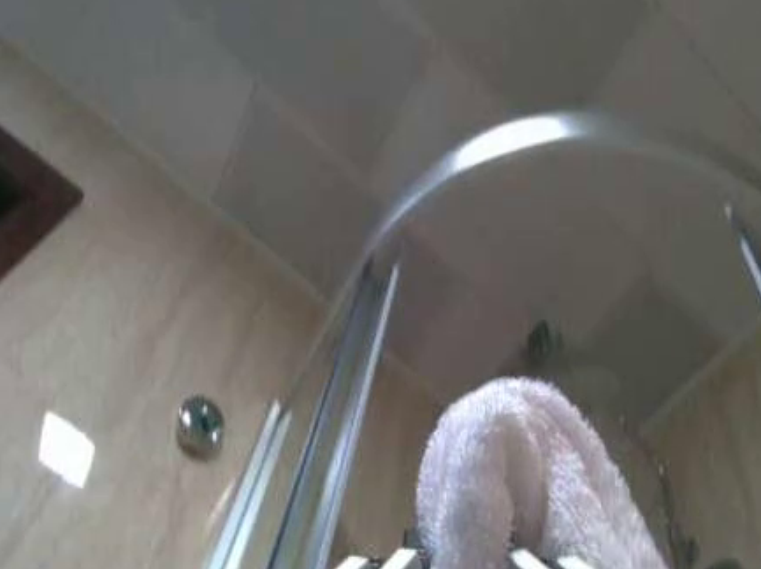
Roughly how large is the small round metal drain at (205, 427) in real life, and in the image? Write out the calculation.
True size ≈ 9.0 cm
Opposite edges: (176, 423), (223, 430)
Size in the image = sqrt((223 - 176)^2 + (430 - 423)^2) = 48 px
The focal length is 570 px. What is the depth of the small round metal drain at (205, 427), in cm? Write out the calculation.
Depth = focal length * true size / size in the image = 570 * 9.0 / 48 = 106.9 cm
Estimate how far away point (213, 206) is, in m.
1.470
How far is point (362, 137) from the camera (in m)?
1.319
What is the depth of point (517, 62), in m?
1.183
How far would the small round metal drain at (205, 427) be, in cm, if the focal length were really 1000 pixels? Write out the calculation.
Depth = focal length * true size / size in the image = 1000 * 9.0 / 48 = 187.5 cm
